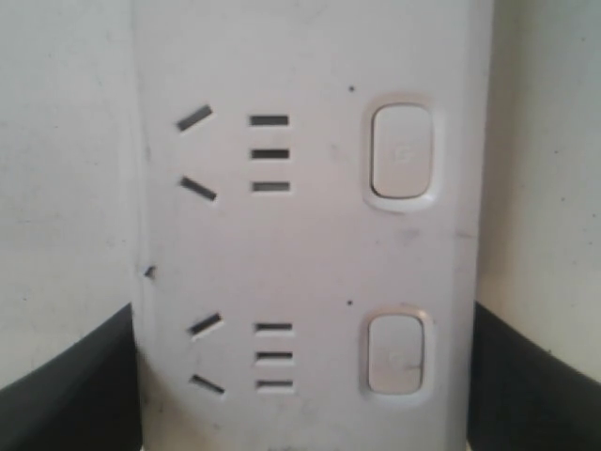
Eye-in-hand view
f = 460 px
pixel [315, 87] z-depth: 7.3 cm
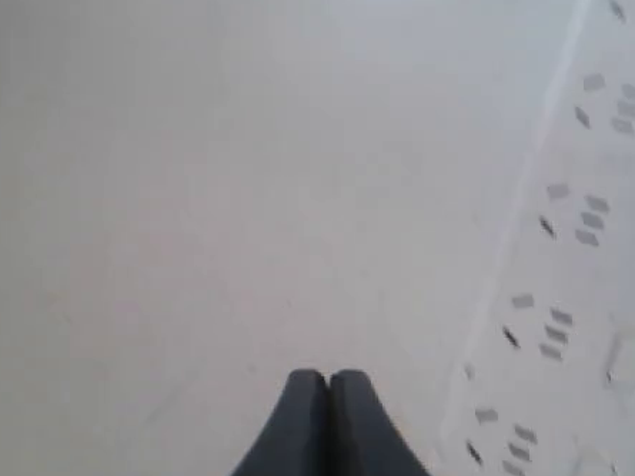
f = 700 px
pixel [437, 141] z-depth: 31.4 cm
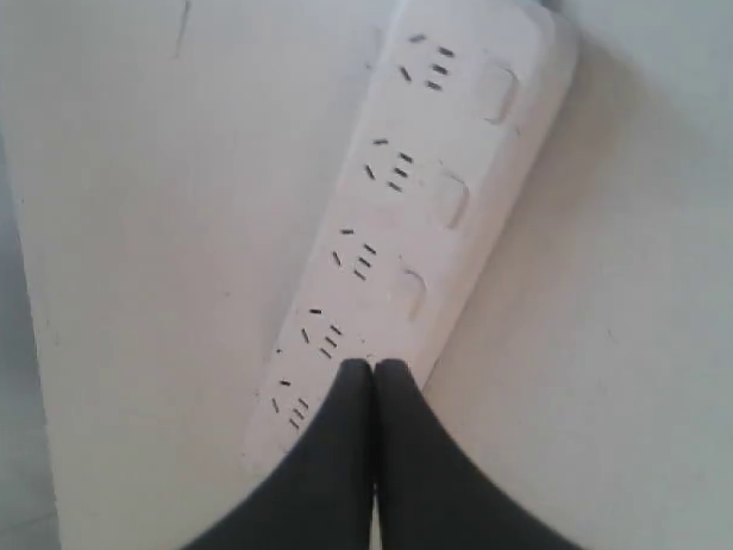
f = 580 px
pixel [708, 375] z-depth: 20.2 cm
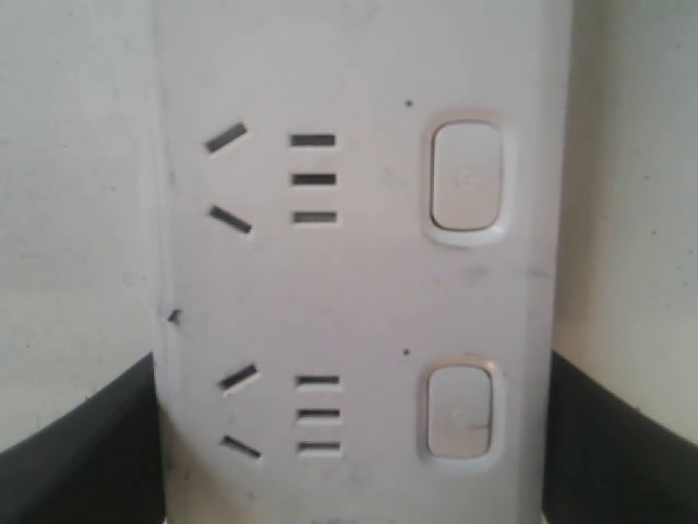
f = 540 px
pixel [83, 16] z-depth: 10.7 cm
